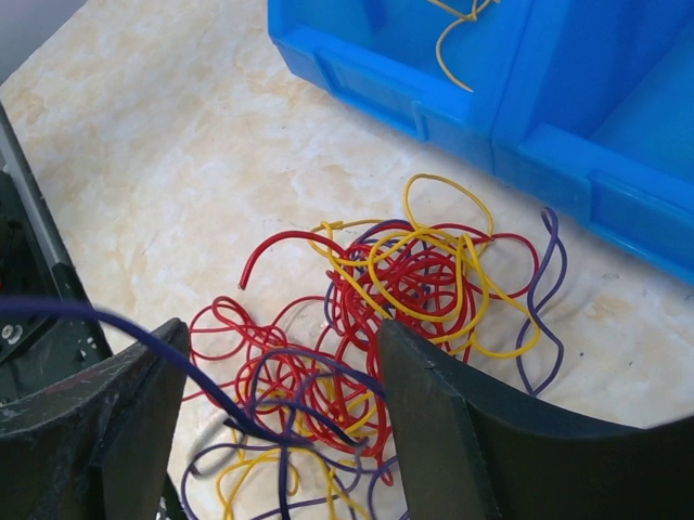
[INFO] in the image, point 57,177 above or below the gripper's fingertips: above
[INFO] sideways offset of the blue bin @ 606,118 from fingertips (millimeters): right 151
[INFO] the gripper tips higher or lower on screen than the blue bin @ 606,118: lower
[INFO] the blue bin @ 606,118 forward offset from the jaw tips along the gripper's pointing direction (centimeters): 11.4
